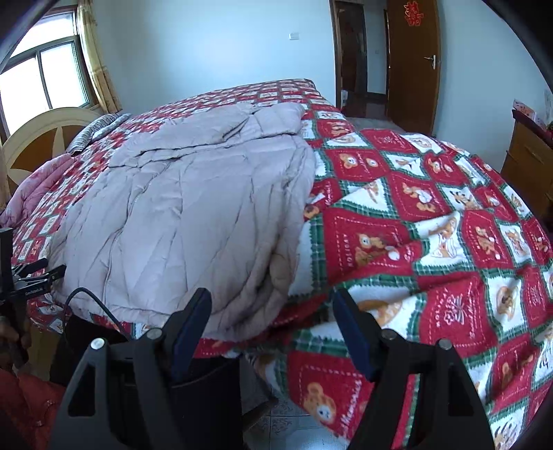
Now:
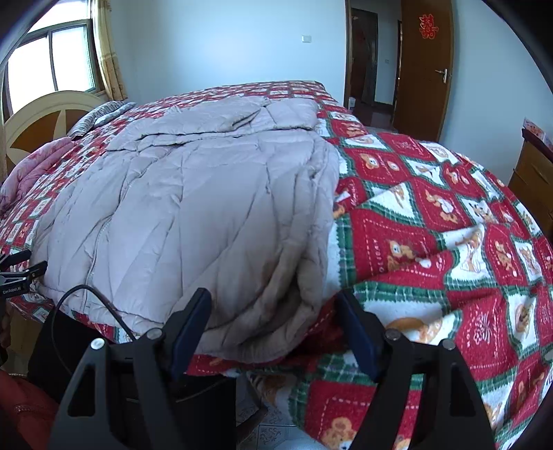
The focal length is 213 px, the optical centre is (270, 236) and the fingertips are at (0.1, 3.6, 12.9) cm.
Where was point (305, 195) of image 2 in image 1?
[277, 204]
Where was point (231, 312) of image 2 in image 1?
[225, 301]
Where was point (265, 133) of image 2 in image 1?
[253, 142]
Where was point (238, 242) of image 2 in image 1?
[228, 246]
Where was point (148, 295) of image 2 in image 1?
[159, 294]
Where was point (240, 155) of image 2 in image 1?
[230, 167]
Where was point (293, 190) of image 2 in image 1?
[268, 200]
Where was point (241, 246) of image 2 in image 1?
[230, 249]
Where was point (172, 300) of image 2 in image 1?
[179, 295]
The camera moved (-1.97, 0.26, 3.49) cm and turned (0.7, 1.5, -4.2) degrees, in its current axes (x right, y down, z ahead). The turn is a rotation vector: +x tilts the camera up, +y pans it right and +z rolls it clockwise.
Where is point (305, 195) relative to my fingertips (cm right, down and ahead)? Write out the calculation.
Same point in image 1: (277, 204)
Lens distortion: small
Corrected for the turn = (277, 204) rotated by (-0.7, -1.5, 4.2) degrees = (274, 207)
Shift in x = 274 - 305 = -31 px
Pixels from centre = 274 - 270 = 4 px
Depth = (focal length * move right - pixels from centre * move ahead) / shift = (213 * (-1.97) - 4 * 3.49) / (-31) = (-419.61 - 13.96) / (-31) = -433.57 / (-31) = 14.0 cm
Right of the camera = (x - centre x) * depth / focal length = (305 - 270) * 14.0 / 213 = 2.3 cm
Down from the camera = (y - centre y) * depth / focal length = (195 - 236) * 14.0 / 213 = -2.7 cm
From the fingertips = (right, down, depth) - fingertips = (2.3, -2.7, 14.0) - (0.1, 3.6, 12.9) = (2.2, -6.3, 1.1) cm
Is that point where the fingertips would close? no
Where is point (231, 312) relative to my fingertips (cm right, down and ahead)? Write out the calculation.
Same point in image 1: (225, 301)
Lens distortion: too large to triangulate
Depth by eye ~ 12.2 cm
Right of the camera ~ -2.3 cm
Down from the camera ~ 4.6 cm
From the fingertips = (right, down, depth) - fingertips = (-2.3, 4.6, 12.2) - (0.1, 3.6, 12.9) = (-2.4, 1.0, -0.7) cm
Is that point where the fingertips would close? maybe
